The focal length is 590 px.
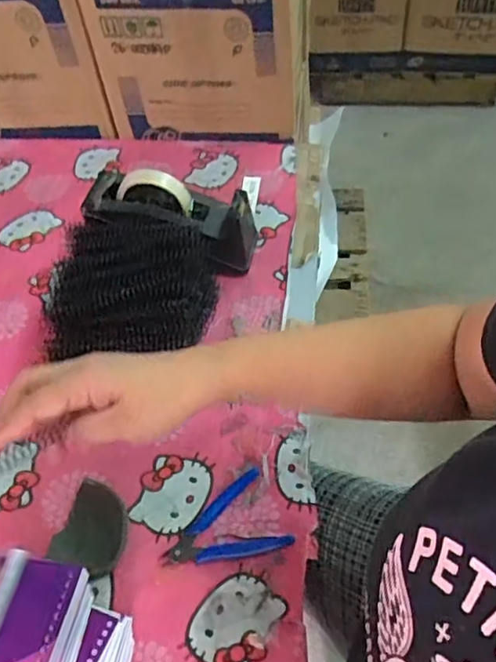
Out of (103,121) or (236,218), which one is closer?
(236,218)

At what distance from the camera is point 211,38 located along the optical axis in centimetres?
79.5

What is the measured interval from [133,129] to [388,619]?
821 millimetres

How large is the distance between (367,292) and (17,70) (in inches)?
37.94

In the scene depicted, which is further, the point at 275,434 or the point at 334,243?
the point at 334,243

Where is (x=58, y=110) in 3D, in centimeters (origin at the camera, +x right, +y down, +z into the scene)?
(-28.2, -33.1, 92.8)

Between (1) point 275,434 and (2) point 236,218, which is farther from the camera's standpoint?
(2) point 236,218

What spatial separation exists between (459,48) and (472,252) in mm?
672

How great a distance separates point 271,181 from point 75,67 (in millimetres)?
316

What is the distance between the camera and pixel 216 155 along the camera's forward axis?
91.6 centimetres

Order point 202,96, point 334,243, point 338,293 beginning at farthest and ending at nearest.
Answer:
point 338,293
point 334,243
point 202,96

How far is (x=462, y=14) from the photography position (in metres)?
1.846

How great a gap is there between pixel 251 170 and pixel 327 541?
545 mm

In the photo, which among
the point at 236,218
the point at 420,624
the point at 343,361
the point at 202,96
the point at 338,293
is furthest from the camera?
the point at 338,293

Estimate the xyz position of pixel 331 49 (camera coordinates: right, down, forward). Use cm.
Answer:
(28.3, -93.9, 198.0)

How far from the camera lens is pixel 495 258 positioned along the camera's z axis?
1.948 meters

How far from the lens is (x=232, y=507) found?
23.16 inches

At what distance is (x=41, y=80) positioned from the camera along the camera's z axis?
2.925 feet

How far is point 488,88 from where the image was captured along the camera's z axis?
6.628 feet

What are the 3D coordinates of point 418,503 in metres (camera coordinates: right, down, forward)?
(0.095, 0.097, 0.322)

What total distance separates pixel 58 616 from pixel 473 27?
6.838 feet

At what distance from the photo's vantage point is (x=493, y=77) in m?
2.013

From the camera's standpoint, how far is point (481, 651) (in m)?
0.249
